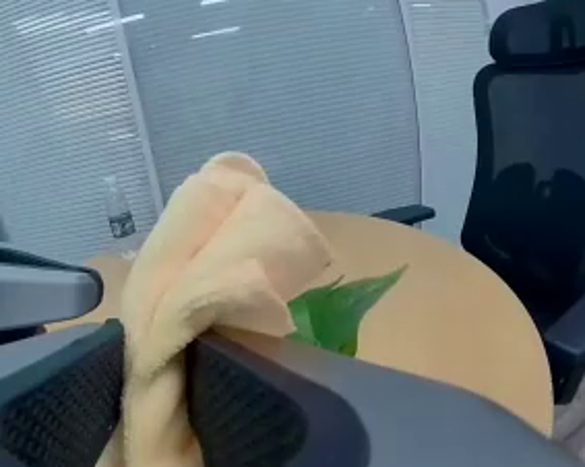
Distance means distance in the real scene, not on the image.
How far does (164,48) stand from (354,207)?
98.3 centimetres

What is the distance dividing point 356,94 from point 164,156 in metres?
0.79

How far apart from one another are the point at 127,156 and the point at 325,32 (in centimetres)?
89.0

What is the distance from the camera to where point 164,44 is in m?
0.89

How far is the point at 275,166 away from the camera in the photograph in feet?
3.93

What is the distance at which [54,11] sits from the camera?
687 millimetres

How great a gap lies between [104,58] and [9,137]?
0.49 metres

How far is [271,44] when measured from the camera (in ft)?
3.38

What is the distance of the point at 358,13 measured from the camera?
3.641ft

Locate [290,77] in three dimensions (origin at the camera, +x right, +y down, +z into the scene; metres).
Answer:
(0.023, -0.563, 1.100)

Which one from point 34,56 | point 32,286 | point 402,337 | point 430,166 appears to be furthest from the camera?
point 430,166

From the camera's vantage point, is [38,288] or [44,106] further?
[44,106]

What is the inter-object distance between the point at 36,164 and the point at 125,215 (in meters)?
0.52

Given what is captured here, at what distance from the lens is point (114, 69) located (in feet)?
2.80

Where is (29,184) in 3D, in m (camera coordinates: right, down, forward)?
(-0.960, -0.148, 0.878)

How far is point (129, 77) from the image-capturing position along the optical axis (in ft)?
2.89

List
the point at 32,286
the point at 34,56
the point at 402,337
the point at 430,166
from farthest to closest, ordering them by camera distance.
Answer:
the point at 430,166
the point at 34,56
the point at 402,337
the point at 32,286

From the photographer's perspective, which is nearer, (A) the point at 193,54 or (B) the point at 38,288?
(B) the point at 38,288

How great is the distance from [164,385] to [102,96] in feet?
3.63

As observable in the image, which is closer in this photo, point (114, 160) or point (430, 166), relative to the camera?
point (114, 160)

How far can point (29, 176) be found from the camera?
86.7cm

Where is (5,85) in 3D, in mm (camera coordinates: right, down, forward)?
(-997, -517, 707)

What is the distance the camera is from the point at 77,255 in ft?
3.44
